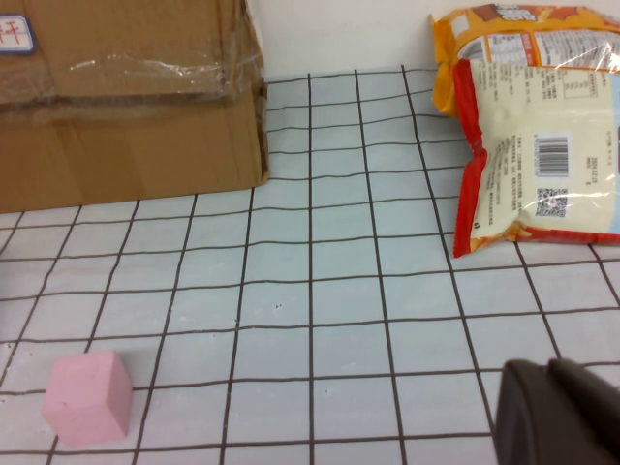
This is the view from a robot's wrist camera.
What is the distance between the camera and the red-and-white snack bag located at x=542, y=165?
The camera is 15.5 inches from the red-and-white snack bag located at x=542, y=165.

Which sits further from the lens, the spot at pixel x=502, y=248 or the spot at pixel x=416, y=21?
The spot at pixel x=416, y=21 is deeper.

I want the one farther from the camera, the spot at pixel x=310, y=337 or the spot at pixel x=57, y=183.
I'd go with the spot at pixel x=57, y=183.

